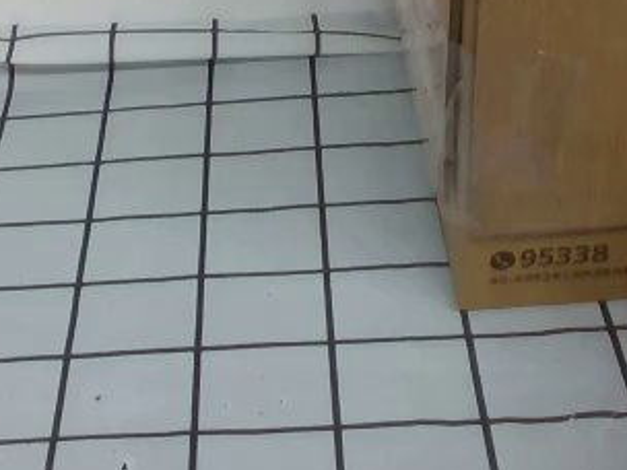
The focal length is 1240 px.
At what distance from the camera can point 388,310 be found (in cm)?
46.0

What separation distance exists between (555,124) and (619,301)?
87mm

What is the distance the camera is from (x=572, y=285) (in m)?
0.446

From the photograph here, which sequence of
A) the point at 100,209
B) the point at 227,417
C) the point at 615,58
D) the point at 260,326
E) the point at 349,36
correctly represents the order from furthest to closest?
the point at 349,36 → the point at 100,209 → the point at 260,326 → the point at 227,417 → the point at 615,58

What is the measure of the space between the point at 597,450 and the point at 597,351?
0.044 metres

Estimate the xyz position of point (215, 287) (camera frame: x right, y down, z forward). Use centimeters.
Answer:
(-3.7, 2.0, 47.4)

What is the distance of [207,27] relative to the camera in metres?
0.609

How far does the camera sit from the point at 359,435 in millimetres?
414

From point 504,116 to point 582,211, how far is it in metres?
0.049

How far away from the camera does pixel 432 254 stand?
48.2cm

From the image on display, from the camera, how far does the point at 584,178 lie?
0.413m

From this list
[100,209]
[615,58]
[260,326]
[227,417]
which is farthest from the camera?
[100,209]

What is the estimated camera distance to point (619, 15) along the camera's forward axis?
372 mm

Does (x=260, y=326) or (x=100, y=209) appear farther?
(x=100, y=209)

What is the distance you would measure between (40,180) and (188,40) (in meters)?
0.114

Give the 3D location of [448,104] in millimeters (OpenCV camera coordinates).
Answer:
(43, -42, 410)

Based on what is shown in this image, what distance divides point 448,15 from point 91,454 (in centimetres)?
18.3

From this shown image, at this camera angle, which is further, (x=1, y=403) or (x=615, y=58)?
(x=1, y=403)

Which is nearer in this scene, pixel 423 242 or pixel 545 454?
pixel 545 454

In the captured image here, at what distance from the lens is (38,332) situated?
460 millimetres

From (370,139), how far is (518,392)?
0.510 ft

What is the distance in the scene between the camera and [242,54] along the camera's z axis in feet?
1.956

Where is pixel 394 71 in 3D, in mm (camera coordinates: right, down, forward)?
(37, -75, 581)
